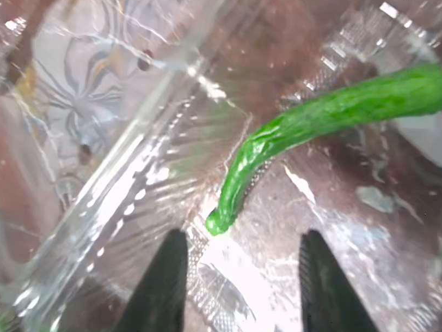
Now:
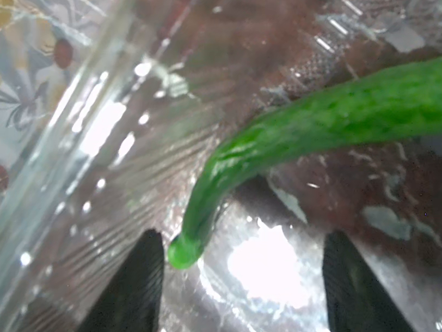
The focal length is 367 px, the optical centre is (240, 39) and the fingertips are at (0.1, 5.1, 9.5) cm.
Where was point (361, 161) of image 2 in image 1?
[355, 151]
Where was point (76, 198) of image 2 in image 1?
[134, 186]
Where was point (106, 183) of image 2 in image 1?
[159, 172]
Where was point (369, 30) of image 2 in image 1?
[360, 55]
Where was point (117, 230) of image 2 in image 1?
[161, 212]
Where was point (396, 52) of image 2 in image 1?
[379, 71]
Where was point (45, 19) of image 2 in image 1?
[119, 43]
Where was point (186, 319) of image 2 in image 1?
[214, 289]
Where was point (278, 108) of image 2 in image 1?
[294, 107]
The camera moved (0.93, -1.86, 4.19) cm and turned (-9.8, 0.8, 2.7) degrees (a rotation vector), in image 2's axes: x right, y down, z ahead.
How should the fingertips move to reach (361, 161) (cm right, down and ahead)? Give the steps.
In image 1: (355, 151)
Lens distortion: small
With the camera's turn undone = (355, 151) rotated by (9.8, -0.8, -2.7) degrees = (349, 80)
Disparity in y = 80 - 161 = -81 px
Pixels from centre = 80 - 39 = 41 px
Depth = (focal length * move down - pixels from centre * move ahead) / disparity = (367 * (-1.86) - 41 * 4.19) / (-81) = (-682.62 - 171.79) / (-81) = -854.41 / (-81) = 10.5 cm
Right of the camera ≈ 3.5 cm
Down from the camera ≈ 3.3 cm
Offset = (right, down, depth) - fingertips = (3.5, 3.3, 10.5) - (0.1, 5.1, 9.5) = (3.4, -1.8, 1.0) cm
If I closed now, would that point be between the fingertips? no
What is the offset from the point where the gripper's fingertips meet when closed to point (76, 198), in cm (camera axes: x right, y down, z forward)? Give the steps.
In image 1: (134, 186)
Lens distortion: small
With the camera's turn undone = (134, 186) rotated by (9.8, -0.8, -2.7) degrees = (139, 122)
Disparity in y = 122 - 198 = -76 px
Pixels from centre = 122 - 39 = 83 px
Depth = (focal length * move down - pixels from centre * move ahead) / disparity = (367 * (-1.86) - 83 * 4.19) / (-76) = (-682.62 - 347.77) / (-76) = -1030.39 / (-76) = 13.6 cm
Right of the camera ≈ -6.1 cm
Down from the camera ≈ 5.5 cm
Offset = (right, down, depth) - fingertips = (-6.1, 5.5, 13.6) - (0.1, 5.1, 9.5) = (-6.2, 0.4, 4.1) cm
If I closed now, would that point be between the fingertips? no
